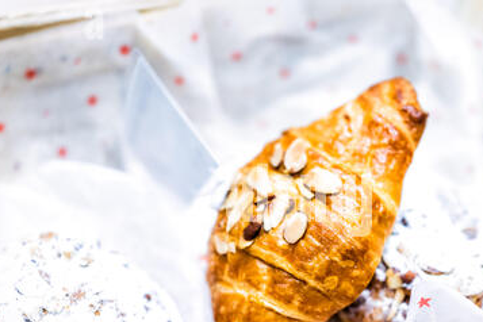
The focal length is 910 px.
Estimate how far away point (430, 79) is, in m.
0.489
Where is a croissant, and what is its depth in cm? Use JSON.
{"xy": [310, 225], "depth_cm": 37.8}
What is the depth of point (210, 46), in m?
0.469
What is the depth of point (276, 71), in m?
0.487
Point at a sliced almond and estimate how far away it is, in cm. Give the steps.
Position in the image: (238, 207)
Endpoints: (226, 230), (249, 190)
Apparent size = sqrt((249 - 226)**2 + (230 - 190)**2) = 46 px
Real size ~ 2.0 cm
Distance = focal length * real size / apparent size = 910 * 2.0 / 46 = 39.6 cm
